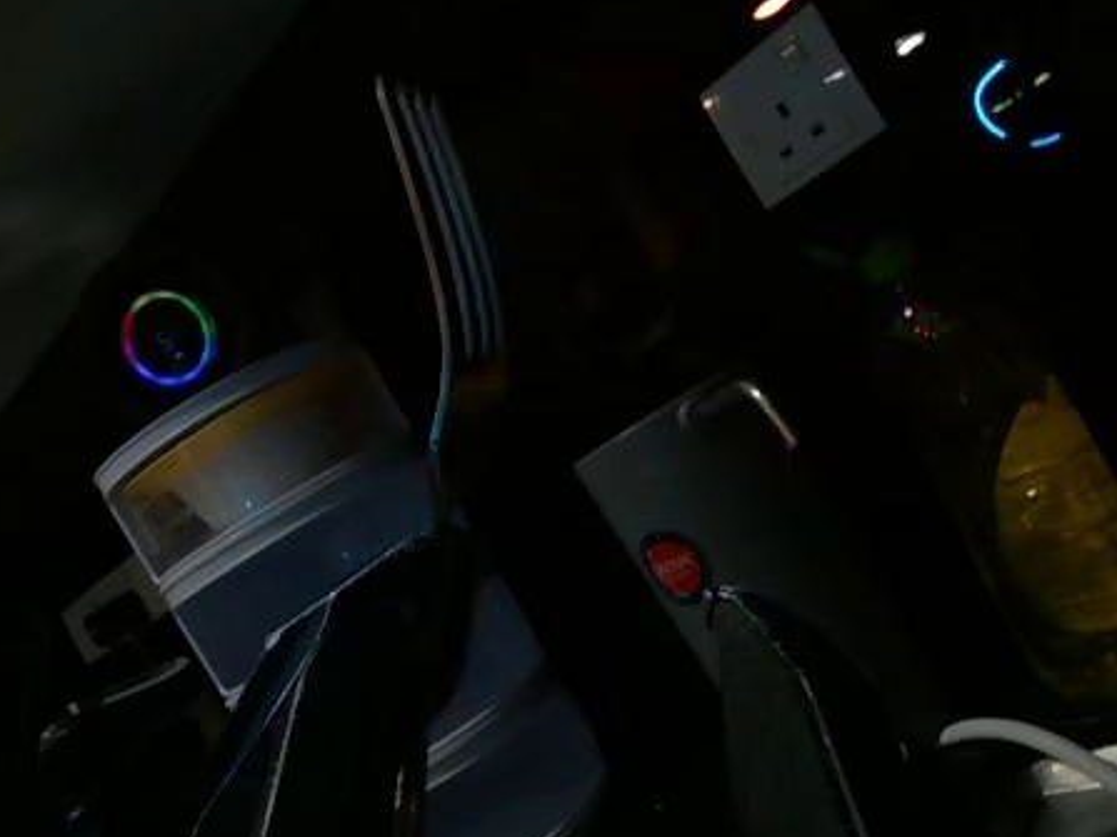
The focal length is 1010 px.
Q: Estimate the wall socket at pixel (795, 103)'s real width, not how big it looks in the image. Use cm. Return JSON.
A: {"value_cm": 7.9}
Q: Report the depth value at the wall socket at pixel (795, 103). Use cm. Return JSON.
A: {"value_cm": 57.4}
